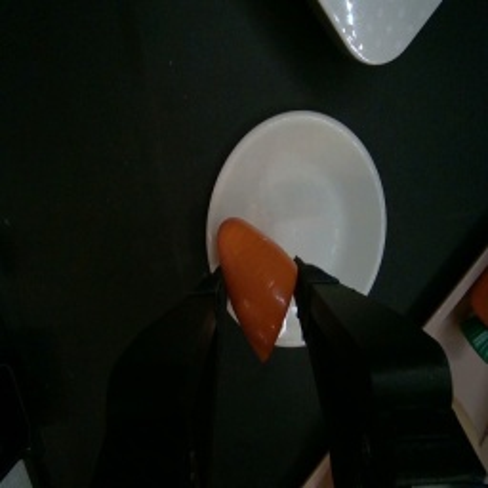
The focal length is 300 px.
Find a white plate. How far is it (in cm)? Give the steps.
Position in the image: (304, 180)
Endpoints: (216, 184), (384, 209)
Span in pixels = sqrt((384 - 216)**2 + (209 - 184)**2) = 170 px
Physical span ~ 9.8 cm
Distance from the camera = focal length * physical span / span in pixels = 300 * 9.8 / 170 = 17.3 cm
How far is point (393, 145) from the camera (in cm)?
18.1
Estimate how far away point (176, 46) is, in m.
0.16
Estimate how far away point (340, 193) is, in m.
0.17
